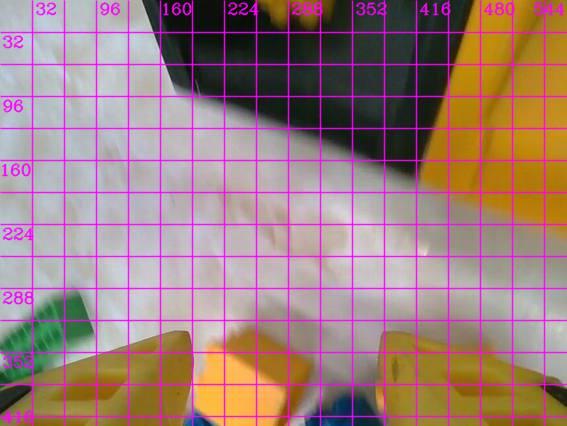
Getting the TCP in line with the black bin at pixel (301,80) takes 0.006m right and 0.062m up.
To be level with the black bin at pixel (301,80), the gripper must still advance 0.065m.
